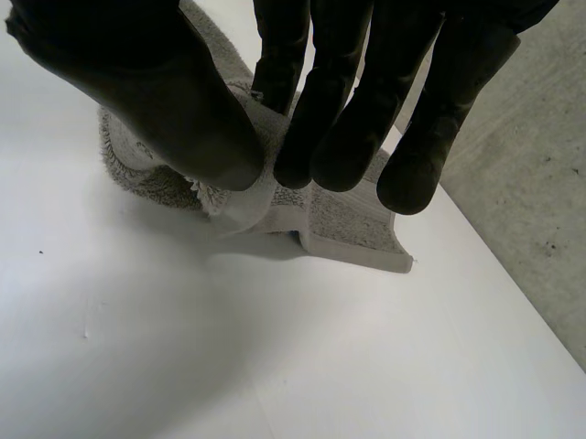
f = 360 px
Depth to the flat woven hem at (367, 251), please.
=> 0.35 metres.
Say the depth of pixel (150, 416).
=> 0.17 metres.
Distance from camera to pixel (490, 187): does it exceed 0.4 metres? Reply YES or NO.
=> YES.
I want to know how far pixel (21, 126) is from the camera.
=> 0.23 metres.
From the camera, how far is pixel (66, 155)?
=> 0.23 metres.
